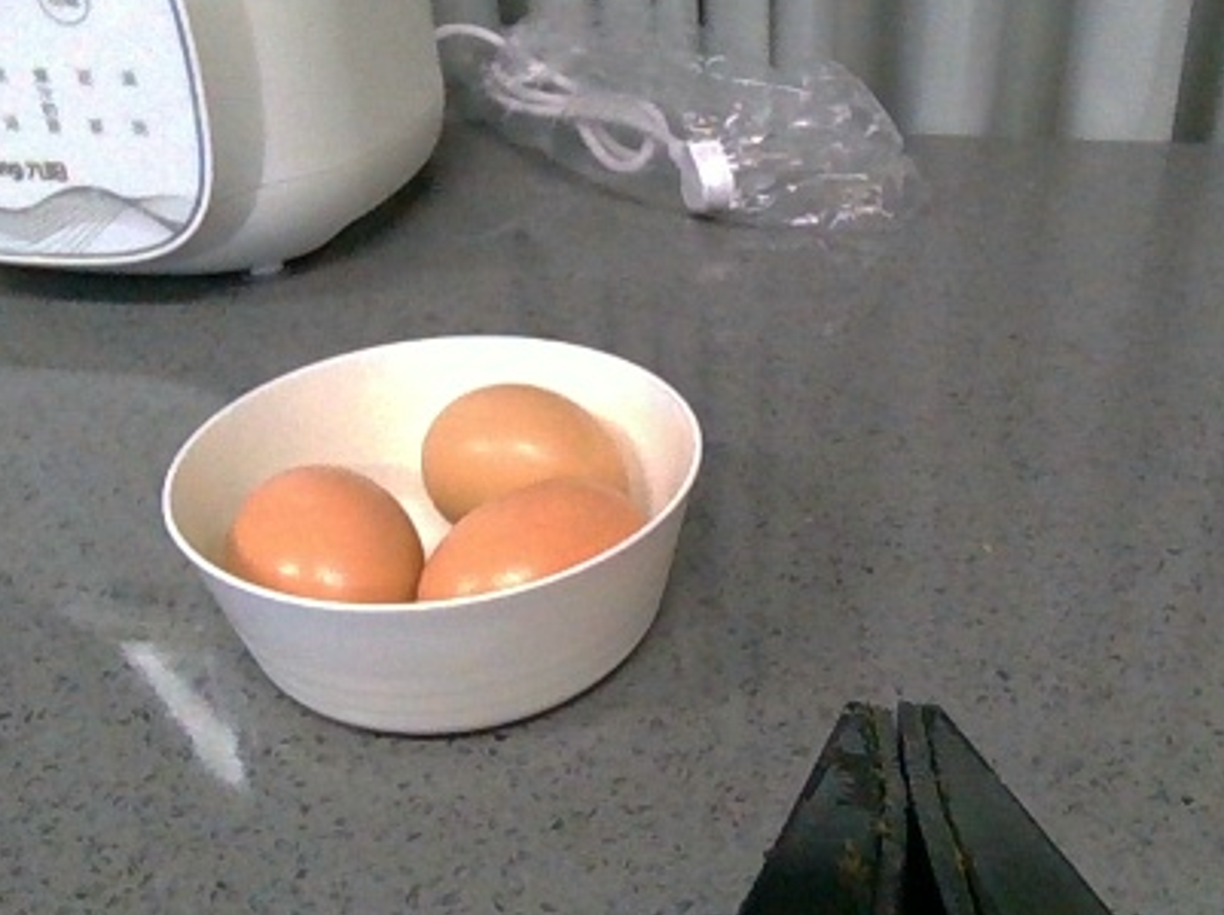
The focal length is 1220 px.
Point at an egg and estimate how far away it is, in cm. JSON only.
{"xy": [318, 535], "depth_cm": 25.9}
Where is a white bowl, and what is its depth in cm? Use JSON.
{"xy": [480, 663], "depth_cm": 24.5}
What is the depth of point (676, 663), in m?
0.288
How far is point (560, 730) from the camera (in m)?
0.268
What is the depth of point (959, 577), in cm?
32.0
